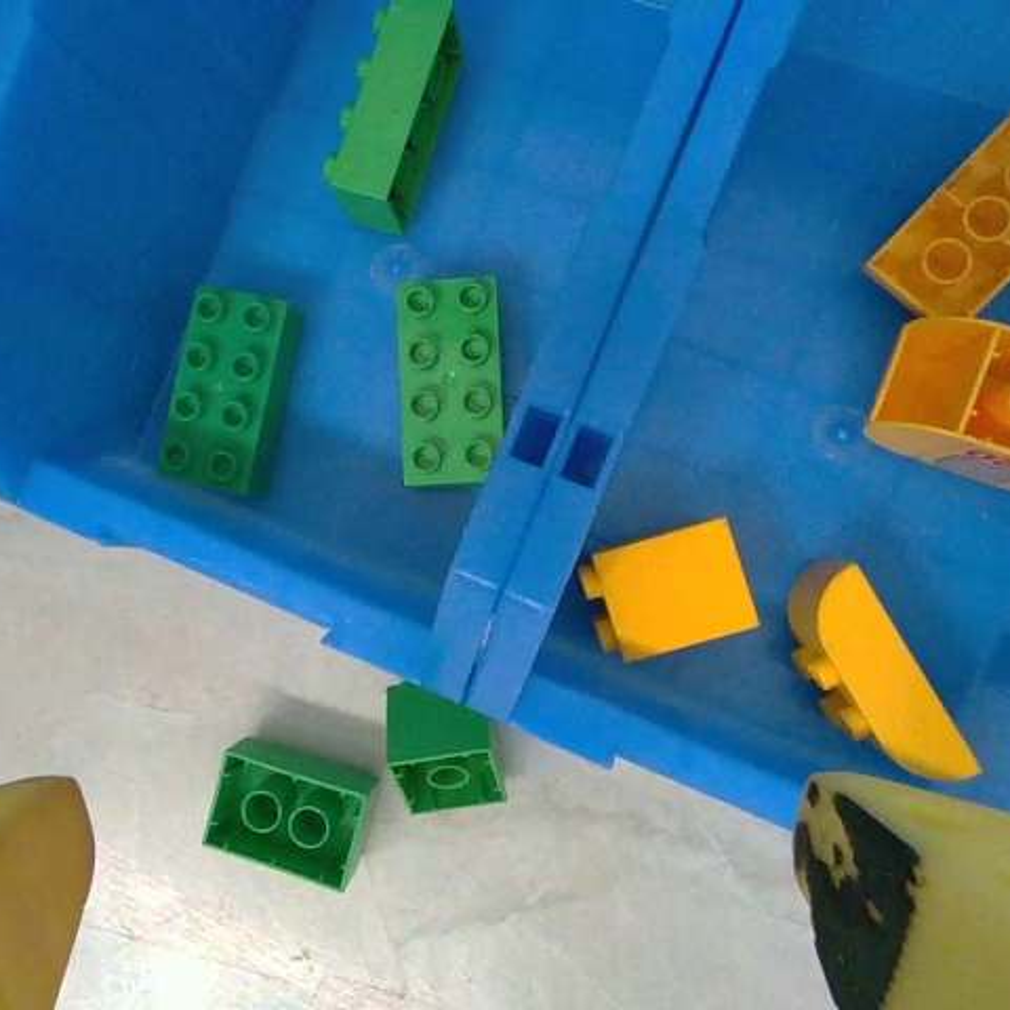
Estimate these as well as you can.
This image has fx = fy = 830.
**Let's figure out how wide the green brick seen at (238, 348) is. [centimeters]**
4 centimeters

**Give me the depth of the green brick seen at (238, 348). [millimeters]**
266 millimeters

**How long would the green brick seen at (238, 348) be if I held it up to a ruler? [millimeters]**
63 millimeters

